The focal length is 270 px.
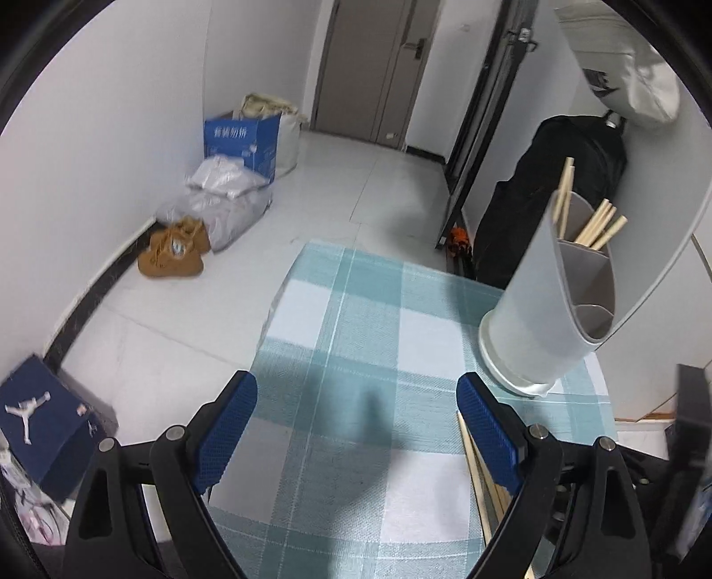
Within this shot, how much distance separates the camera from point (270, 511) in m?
0.133

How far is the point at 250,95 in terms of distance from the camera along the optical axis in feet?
3.314

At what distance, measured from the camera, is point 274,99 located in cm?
105.4

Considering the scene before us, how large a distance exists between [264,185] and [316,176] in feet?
1.500

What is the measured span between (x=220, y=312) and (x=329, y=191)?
870 millimetres

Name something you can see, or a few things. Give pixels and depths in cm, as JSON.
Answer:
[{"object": "bag", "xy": [229, 192], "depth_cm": 89.3}, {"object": "blue box", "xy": [243, 140], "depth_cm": 92.6}]

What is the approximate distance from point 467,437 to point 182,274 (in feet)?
2.853

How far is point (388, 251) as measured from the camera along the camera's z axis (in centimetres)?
104.6

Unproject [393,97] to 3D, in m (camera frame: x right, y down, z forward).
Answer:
(0.309, -1.697, 1.765)

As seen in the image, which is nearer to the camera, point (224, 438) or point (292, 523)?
point (224, 438)

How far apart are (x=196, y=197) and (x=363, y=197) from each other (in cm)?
80.2

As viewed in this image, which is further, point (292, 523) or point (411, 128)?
point (411, 128)

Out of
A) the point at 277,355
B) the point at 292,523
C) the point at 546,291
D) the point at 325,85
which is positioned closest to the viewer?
the point at 292,523

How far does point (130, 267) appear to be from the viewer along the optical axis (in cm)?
73.4

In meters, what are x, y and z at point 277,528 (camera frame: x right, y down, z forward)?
(-0.050, 0.142, 0.126)

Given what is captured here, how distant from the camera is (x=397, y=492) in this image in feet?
0.519

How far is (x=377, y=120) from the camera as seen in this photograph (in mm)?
1946

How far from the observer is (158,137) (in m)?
0.653
